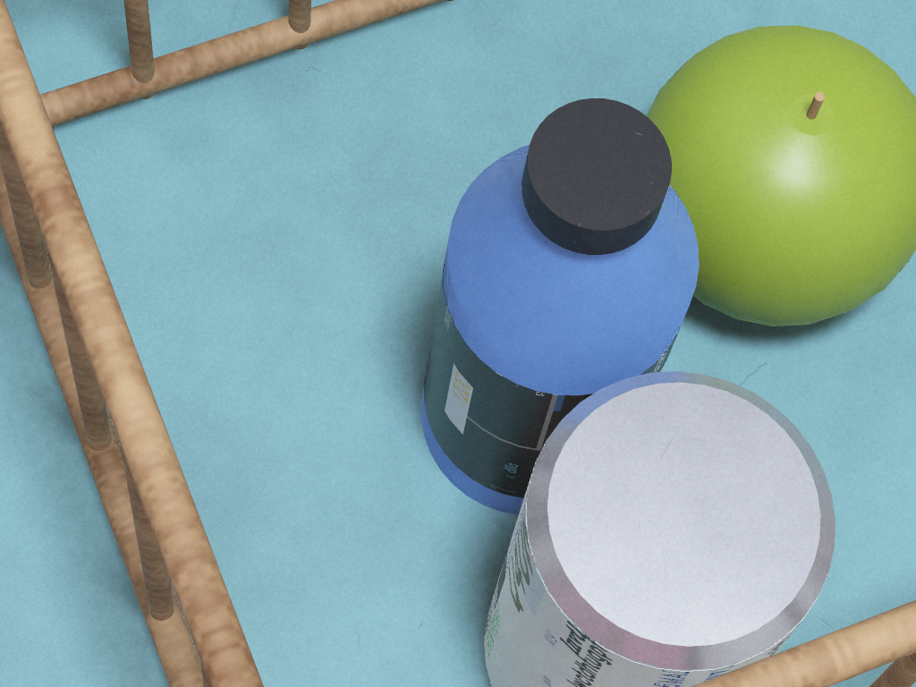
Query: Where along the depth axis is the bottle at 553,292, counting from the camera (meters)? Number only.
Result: 0.538
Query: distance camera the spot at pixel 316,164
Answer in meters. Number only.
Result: 0.686
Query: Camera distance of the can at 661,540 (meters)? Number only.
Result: 0.527
